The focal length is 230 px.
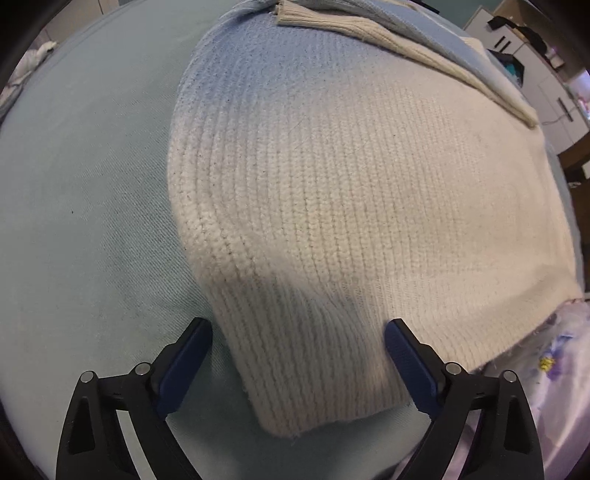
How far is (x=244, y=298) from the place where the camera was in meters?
0.088

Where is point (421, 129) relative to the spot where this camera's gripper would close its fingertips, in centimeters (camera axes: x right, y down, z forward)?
(9.1, -12.7, 0.1)

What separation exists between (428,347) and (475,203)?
0.412 ft

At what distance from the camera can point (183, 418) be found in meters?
0.090

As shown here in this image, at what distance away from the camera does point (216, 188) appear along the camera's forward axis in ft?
0.299

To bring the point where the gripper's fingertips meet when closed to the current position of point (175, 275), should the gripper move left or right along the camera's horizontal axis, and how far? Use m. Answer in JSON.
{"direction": "left", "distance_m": 0.062}

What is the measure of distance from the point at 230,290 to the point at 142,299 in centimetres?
5.8

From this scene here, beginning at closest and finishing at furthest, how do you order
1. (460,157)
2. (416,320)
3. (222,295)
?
(222,295), (416,320), (460,157)

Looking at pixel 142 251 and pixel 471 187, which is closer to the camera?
pixel 142 251

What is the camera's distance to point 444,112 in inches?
5.58

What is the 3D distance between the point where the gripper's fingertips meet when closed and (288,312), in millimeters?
41

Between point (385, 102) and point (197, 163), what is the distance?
13.7 cm

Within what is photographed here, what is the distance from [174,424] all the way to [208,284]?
3.65 inches

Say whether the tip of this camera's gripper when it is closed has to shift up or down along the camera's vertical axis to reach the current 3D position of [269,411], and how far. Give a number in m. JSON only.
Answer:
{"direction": "down", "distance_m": 0.039}

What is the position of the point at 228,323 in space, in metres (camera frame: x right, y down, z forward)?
(-0.029, 0.029, 0.087)

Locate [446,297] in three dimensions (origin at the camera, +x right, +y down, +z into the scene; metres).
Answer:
(0.089, 0.026, 0.115)

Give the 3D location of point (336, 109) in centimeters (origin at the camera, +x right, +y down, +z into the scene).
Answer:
(2.3, -9.0, 12.1)

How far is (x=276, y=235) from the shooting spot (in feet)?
0.325

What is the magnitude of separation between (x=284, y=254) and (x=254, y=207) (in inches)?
0.98

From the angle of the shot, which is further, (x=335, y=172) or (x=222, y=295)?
(x=335, y=172)

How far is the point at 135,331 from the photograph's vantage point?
0.094 m

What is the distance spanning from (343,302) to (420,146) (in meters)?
0.119

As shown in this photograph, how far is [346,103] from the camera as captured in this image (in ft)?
0.405

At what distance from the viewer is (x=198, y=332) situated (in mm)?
85

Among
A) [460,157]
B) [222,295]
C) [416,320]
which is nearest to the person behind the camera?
[222,295]

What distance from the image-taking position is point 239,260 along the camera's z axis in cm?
8.9
